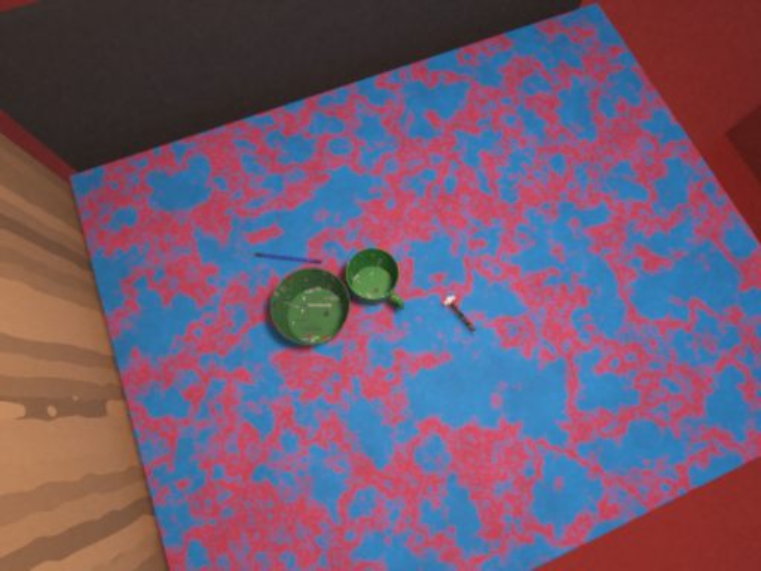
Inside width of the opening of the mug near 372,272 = 9.0 centimeters
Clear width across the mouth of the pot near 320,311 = 13.1 centimeters
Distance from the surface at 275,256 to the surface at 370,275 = 18.6 centimeters
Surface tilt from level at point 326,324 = 0 degrees
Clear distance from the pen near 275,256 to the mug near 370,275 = 6.8 centimeters
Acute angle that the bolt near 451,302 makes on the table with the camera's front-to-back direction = 42 degrees
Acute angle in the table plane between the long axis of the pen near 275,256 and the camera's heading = 88 degrees
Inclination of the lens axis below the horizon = 74 degrees
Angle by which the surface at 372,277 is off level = 0 degrees
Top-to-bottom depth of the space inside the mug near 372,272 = 8.2 centimeters
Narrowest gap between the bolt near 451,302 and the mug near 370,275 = 7.8 centimeters
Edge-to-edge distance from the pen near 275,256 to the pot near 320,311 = 4.5 centimeters
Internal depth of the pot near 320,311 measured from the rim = 8.5 centimeters
